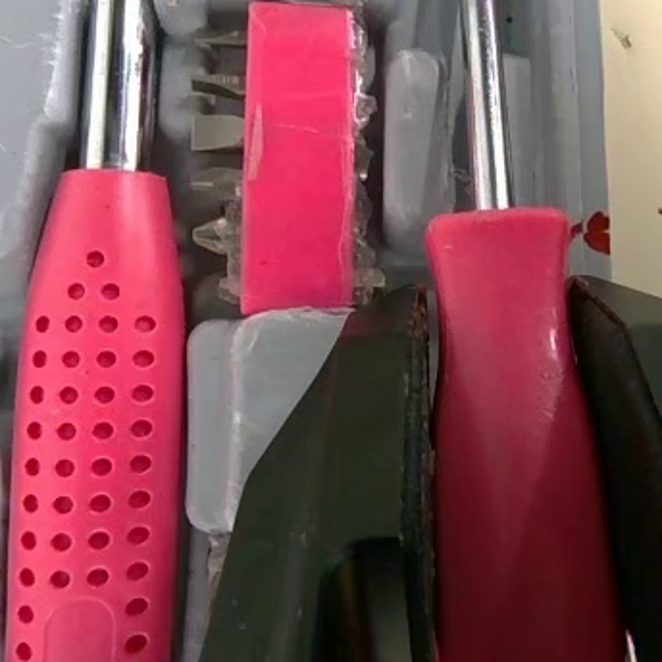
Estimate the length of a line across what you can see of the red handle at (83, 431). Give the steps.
Actual span: about 2.1 cm
Endpoints: (16, 428), (181, 436)
Span in pixels = sqrt((181 - 16)^2 + (436 - 428)^2) = 165 px
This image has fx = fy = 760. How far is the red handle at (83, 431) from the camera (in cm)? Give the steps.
Distance from the camera = focal length * actual span / span in pixels = 760 * 2.1 / 165 = 9.7 cm
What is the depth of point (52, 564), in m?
0.096
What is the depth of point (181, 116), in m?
0.113
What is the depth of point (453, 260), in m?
0.090
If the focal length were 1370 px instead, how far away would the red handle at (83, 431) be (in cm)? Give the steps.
Distance from the camera = focal length * actual span / span in pixels = 1370 * 2.1 / 165 = 17.4 cm
